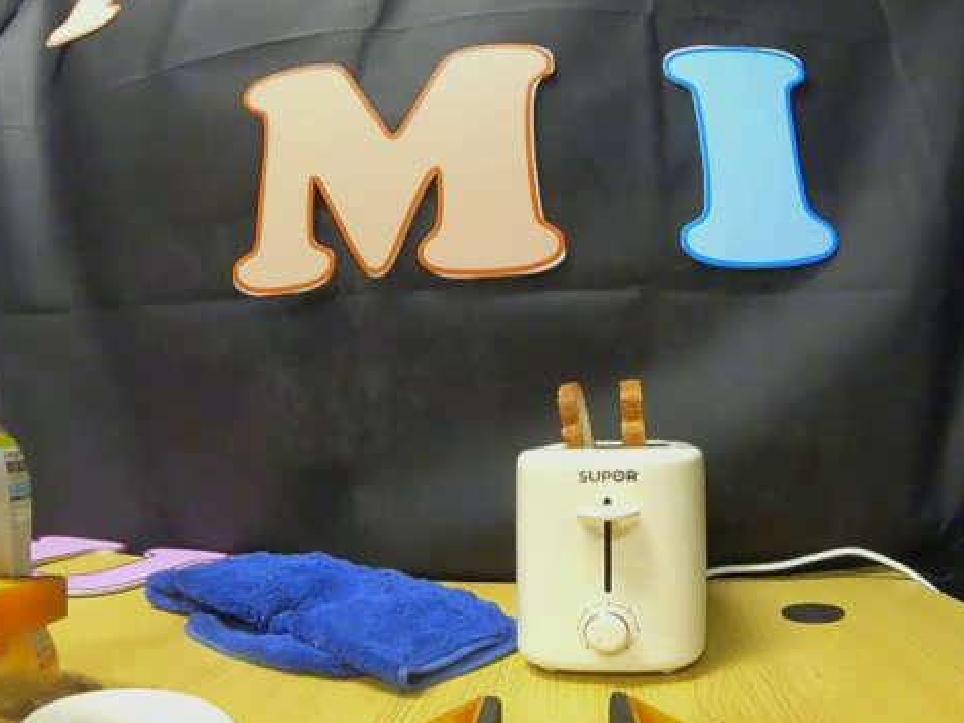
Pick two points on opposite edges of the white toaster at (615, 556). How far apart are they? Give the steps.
Physical size ≈ 13.0 cm
Endpoints: (517, 559), (705, 555)
Apparent size = √((705 − 517)² + (559 − 555)²) = 188 px
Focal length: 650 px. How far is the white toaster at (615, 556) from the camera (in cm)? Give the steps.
Depth = focal length × physical size ÷ apparent size = 650 × 13.0 ÷ 188 = 44.9 cm
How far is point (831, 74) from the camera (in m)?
0.664
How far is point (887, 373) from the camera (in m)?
0.672
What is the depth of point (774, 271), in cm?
68.6
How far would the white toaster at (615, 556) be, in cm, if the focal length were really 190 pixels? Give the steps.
Depth = focal length × physical size ÷ apparent size = 190 × 13.0 ÷ 188 = 13.1 cm
